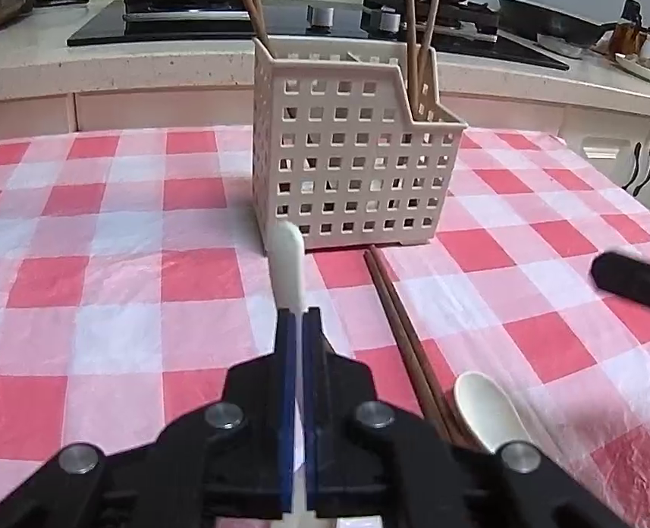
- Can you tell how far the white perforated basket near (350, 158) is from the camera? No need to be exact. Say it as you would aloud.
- three hundred fifteen millimetres
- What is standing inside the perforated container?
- Thin wooden sticks
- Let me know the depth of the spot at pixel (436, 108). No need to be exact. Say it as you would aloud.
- three hundred fifty-six millimetres
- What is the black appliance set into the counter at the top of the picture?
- It is a hob.
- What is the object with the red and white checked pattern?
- It is a tablecloth.
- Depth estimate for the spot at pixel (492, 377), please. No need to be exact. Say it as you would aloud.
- two hundred seventy-eight millimetres
